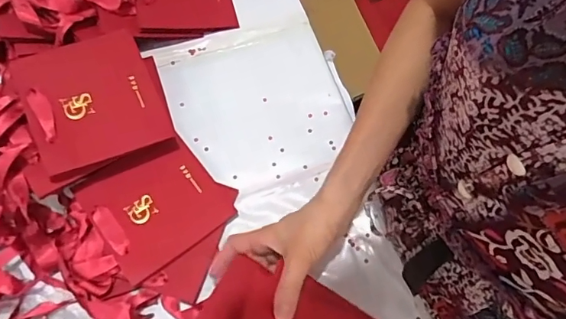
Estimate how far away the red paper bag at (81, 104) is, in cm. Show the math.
Endpoints: (30, 132), (160, 86)
Real size: about 16.1 cm
Size in the image = sqrt((160 - 30)^2 + (132 - 86)^2) = 138 px
Focal length: about 460 px
Distance = focal length * real size / size in the image = 460 * 16.1 / 138 = 53.7 cm
